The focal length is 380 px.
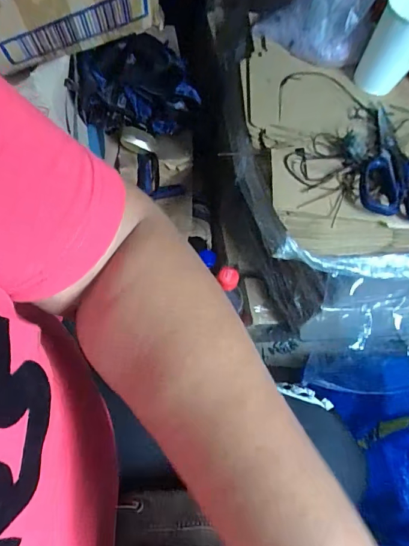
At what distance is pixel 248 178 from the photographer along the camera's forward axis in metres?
0.466

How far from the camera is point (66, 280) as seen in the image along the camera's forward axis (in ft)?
0.604

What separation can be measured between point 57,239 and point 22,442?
0.092m

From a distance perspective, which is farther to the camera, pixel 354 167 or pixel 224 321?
pixel 354 167

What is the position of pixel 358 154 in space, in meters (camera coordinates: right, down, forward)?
(0.159, -0.125, 0.462)

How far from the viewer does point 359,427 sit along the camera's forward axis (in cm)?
57.5

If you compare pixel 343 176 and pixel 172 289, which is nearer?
pixel 172 289

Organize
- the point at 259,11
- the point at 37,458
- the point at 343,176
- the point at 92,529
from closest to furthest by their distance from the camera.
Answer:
the point at 37,458, the point at 92,529, the point at 343,176, the point at 259,11

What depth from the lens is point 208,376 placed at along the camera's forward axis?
0.164m

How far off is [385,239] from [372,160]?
0.288ft

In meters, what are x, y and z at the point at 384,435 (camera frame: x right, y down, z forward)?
(0.228, 0.218, 0.532)

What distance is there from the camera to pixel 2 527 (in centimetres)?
13.9

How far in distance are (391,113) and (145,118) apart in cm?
31.2

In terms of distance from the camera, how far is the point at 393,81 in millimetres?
537

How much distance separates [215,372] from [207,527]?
0.509 ft

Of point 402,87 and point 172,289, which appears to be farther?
point 402,87

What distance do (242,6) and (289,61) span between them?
17.0 centimetres

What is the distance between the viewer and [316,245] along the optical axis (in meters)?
0.450

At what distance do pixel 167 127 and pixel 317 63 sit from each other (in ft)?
0.673

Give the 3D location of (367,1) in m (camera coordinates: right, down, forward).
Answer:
(0.171, -0.297, 0.487)

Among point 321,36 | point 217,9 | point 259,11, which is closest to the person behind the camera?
point 321,36

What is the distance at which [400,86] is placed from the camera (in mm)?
535

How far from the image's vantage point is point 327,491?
15.0cm
